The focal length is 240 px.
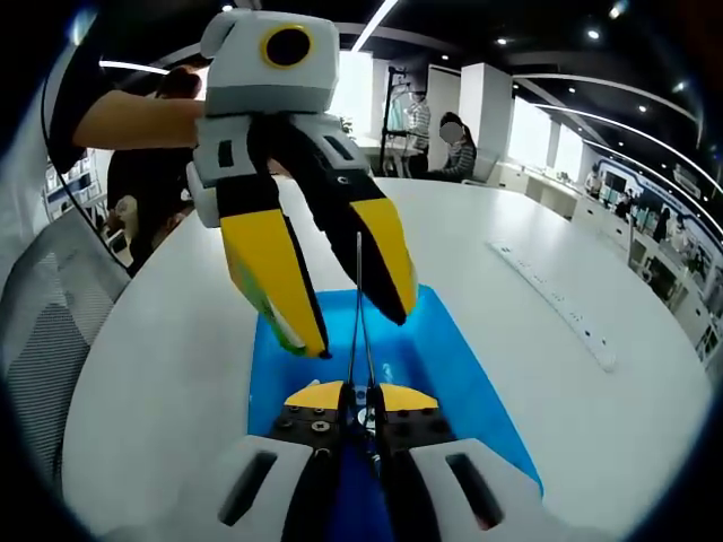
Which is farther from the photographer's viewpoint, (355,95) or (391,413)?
(355,95)

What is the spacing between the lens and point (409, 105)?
1627mm

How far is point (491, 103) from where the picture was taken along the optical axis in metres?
2.713

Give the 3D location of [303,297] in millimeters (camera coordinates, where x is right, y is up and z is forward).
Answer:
(-18, -6, 69)

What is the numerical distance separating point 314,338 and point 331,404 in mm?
34

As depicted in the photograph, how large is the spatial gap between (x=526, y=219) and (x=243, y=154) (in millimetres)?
691

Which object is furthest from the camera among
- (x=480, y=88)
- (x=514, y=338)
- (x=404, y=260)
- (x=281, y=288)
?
(x=480, y=88)

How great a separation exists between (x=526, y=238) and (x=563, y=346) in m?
0.310

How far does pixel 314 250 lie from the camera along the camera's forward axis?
12.51 inches

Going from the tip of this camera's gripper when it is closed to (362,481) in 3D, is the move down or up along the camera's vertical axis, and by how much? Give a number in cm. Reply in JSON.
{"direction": "down", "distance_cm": 5.7}

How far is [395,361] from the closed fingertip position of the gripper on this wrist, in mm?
57

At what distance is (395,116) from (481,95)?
257.1 cm

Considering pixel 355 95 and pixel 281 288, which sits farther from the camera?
pixel 355 95

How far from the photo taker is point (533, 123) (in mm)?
3128

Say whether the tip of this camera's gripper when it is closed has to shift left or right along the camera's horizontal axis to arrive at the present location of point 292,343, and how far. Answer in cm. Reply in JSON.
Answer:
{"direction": "left", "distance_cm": 2.6}

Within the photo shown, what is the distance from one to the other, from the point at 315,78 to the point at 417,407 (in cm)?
17.0

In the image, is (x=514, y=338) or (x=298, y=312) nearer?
(x=298, y=312)

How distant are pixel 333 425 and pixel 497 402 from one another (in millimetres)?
87

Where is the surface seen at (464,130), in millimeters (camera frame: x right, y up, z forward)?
(870, 1264, 1639)

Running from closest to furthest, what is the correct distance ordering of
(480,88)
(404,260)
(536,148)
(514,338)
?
(404,260), (514,338), (480,88), (536,148)

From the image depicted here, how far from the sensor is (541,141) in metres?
3.333

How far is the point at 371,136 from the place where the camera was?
10.823 feet

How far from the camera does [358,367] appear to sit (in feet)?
0.563

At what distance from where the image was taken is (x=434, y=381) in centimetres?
15.8

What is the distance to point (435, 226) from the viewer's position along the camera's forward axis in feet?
1.358

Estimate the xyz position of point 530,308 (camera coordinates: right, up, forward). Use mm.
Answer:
(203, -38, 239)

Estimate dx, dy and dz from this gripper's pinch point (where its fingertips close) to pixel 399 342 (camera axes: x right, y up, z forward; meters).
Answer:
(0.025, 0.008, 0.066)
